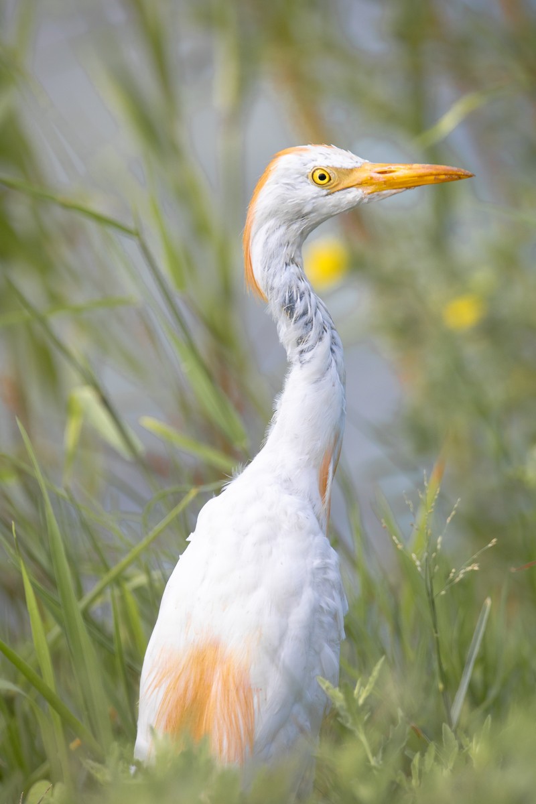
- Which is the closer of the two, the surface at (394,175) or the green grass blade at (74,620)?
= green grass blade at (74,620)
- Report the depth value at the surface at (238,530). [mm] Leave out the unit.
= 677
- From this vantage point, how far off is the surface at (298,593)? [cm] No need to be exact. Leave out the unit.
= 66
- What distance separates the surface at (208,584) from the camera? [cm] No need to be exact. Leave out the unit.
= 67
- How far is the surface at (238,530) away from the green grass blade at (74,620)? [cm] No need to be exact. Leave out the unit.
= 11
